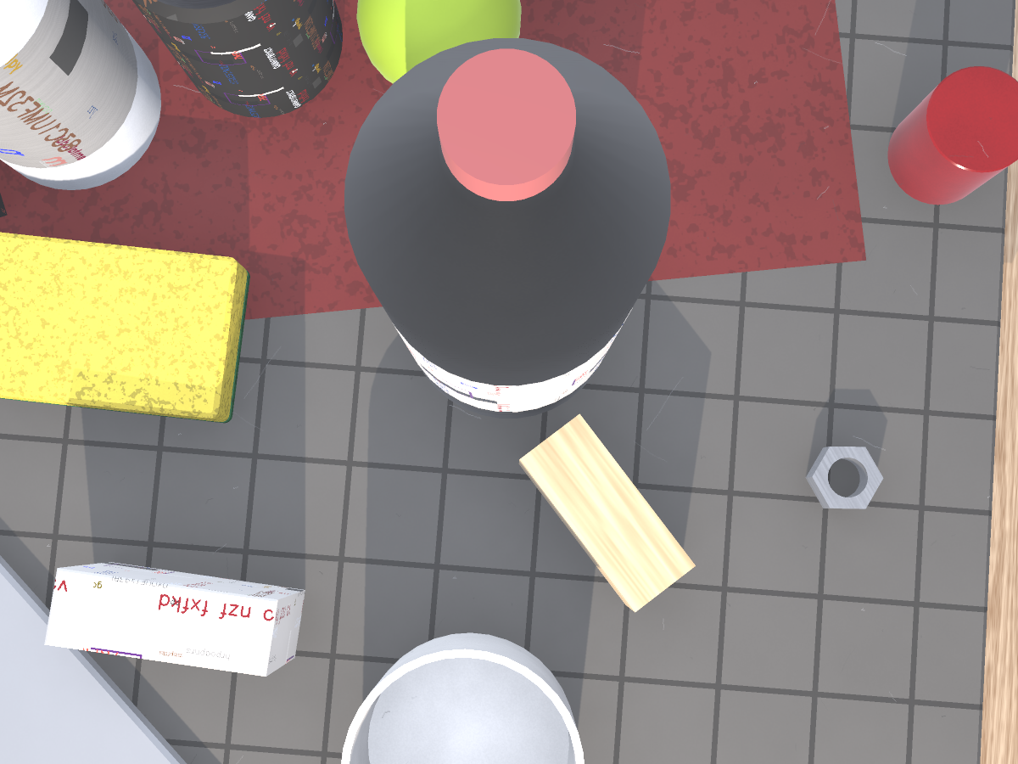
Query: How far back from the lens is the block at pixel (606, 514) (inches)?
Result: 22.3
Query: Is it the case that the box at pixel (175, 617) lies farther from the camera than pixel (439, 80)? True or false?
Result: true
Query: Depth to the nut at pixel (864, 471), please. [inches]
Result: 23.7
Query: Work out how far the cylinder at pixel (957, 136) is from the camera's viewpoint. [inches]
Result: 22.3
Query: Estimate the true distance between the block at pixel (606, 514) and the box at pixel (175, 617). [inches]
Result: 6.6
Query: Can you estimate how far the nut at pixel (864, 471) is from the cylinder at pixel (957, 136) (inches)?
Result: 5.6
